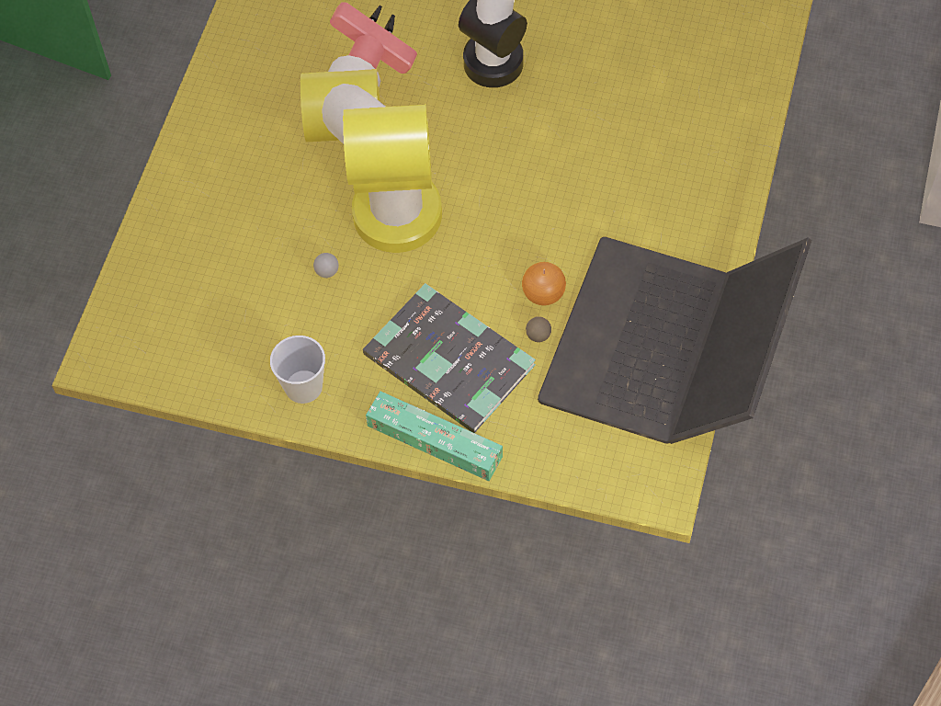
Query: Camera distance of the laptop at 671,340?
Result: 9.1 feet
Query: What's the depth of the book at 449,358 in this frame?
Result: 9.0 feet
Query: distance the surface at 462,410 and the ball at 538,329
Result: 0.6 feet
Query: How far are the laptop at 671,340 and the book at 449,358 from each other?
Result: 1.1 feet
